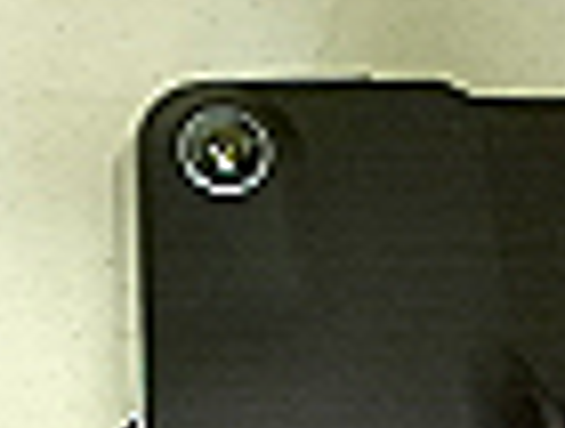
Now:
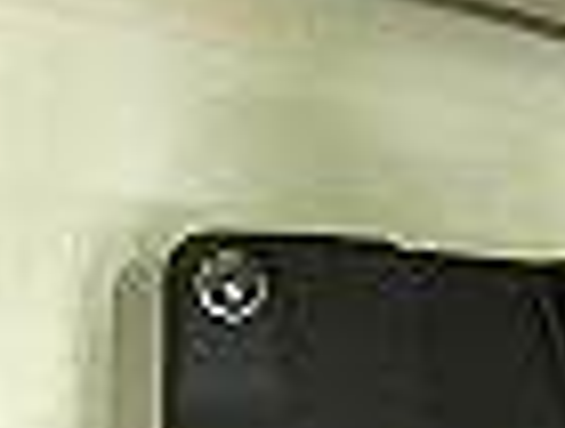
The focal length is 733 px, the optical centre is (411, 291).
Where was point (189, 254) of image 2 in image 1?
[170, 113]
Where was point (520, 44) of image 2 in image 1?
out of view
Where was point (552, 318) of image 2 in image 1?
out of view
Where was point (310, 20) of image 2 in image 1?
out of view
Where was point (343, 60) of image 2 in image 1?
out of view
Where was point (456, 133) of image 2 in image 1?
out of view
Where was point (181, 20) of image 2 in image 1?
out of view
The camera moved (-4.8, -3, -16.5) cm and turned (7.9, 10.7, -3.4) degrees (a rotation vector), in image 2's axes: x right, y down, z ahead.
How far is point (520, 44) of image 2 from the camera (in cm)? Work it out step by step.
Match in image 1: out of view, so can't triangulate
Depth ≈ 120.5 cm
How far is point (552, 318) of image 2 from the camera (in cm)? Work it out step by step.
Match in image 1: out of view, so can't triangulate
Depth ≈ 77.6 cm
